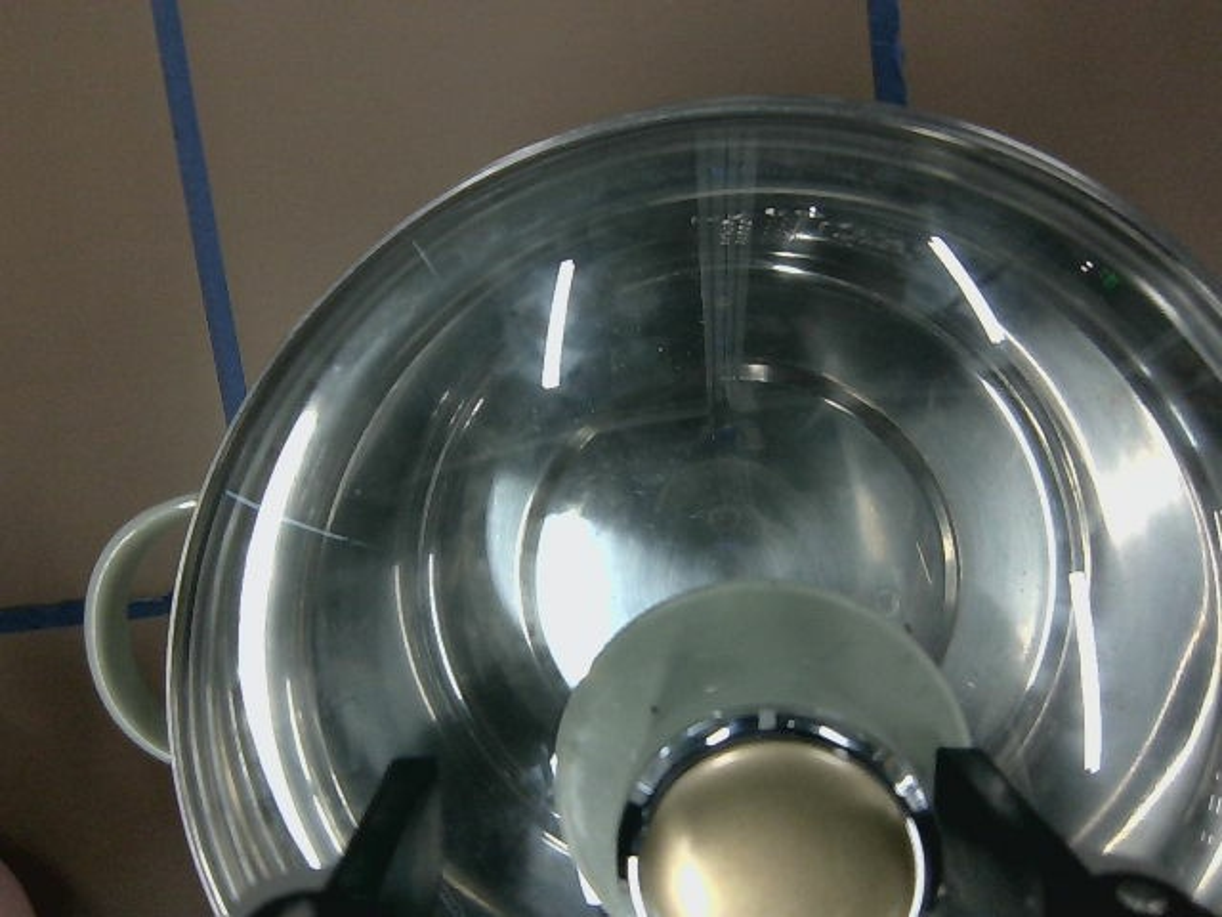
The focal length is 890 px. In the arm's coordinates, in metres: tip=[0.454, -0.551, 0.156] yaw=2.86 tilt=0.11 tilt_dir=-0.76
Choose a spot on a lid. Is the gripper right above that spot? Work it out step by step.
Lid: pixel (854, 352)
Going straight down, the gripper lands at: (680, 778)
Gap right in the picture ≈ 0.048 m
Gap up in the picture ≈ 0.081 m
Picture right, in the arm's axes = (cos(yaw), sin(yaw)) = (cos(2.86), sin(2.86)) = (-0.961, 0.278)
Picture up, in the arm's axes = (-sin(yaw), cos(yaw)) = (-0.278, -0.961)
Move = gap right * picture right + gap up * picture up = 0.048 * (-0.961, 0.278) + 0.081 * (-0.278, -0.961) = (-0.069, -0.064) m
Target = tip + move = (0.454, -0.551) + (-0.069, -0.064) = (0.385, -0.615) m
Distance to move = sqrt((-0.069)^2 + (-0.064)^2) = 0.094 m
Lined up (within 0.02 m)? 0.094 >= 0.02, so no
